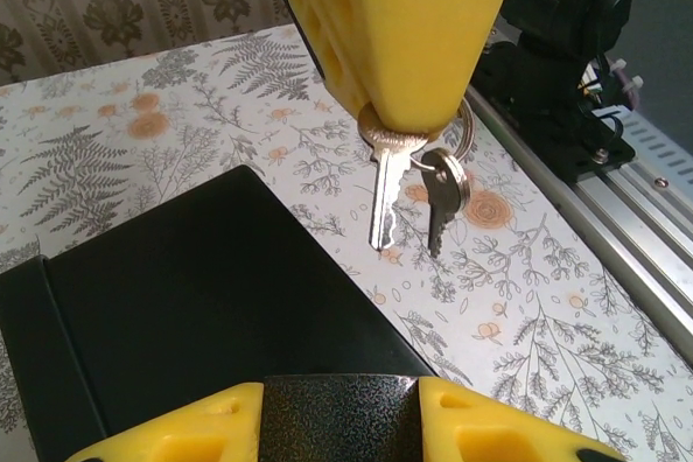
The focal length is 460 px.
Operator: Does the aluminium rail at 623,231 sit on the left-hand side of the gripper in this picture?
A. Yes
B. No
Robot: B.
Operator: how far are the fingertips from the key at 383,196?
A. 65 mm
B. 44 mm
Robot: B.
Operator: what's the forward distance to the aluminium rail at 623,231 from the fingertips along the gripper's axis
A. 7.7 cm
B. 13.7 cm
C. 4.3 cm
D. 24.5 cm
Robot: D.
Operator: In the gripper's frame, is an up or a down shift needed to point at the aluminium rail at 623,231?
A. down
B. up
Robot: A.
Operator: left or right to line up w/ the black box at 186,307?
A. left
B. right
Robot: A.
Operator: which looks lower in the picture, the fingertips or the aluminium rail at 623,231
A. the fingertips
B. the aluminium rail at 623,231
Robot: A.
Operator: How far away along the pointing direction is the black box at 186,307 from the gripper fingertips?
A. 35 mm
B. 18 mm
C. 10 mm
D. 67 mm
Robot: A.
